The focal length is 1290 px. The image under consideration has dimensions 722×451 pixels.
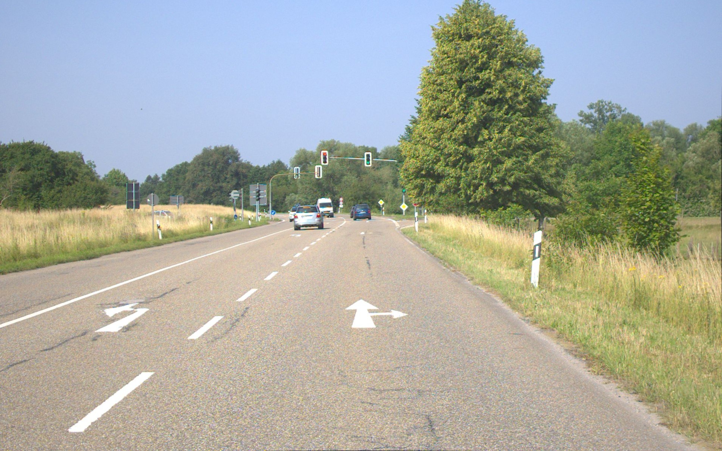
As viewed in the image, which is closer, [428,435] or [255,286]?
[428,435]

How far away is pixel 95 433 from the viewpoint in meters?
8.50

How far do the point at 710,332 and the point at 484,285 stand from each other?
7.75 m

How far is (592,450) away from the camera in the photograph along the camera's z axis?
7.99 m

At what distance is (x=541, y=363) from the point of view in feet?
39.9

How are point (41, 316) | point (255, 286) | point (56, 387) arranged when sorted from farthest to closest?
point (255, 286), point (41, 316), point (56, 387)

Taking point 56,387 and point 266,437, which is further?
point 56,387

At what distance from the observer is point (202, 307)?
1901 centimetres

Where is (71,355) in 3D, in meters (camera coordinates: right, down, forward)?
(-2.90, 1.36, 13.04)

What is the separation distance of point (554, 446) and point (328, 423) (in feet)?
5.27

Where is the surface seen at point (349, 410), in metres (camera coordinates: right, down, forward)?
(-0.07, 1.39, 9.47)

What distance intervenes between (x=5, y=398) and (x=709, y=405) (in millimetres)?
5289

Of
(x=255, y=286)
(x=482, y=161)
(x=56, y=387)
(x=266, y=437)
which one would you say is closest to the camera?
(x=266, y=437)

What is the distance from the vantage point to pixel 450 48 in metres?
77.7

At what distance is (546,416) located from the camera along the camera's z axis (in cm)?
919

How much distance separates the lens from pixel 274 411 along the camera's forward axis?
9462 mm

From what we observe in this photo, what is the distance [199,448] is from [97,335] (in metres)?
7.33

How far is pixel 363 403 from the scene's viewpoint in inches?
387

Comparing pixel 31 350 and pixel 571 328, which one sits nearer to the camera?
pixel 31 350

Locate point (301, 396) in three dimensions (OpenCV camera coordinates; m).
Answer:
(-0.44, 1.36, 10.05)

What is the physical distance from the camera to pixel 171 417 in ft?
30.2

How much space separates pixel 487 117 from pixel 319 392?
65455 mm

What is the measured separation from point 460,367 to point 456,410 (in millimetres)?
2359
